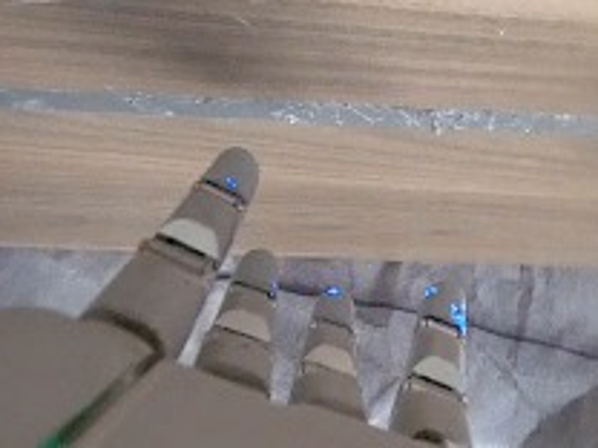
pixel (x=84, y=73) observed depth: 25.1 centimeters.
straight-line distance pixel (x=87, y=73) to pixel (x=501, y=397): 38.7 centimeters.
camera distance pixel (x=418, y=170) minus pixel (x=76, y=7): 10.7 centimeters.
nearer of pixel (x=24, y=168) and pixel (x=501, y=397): Pixel (x=24, y=168).
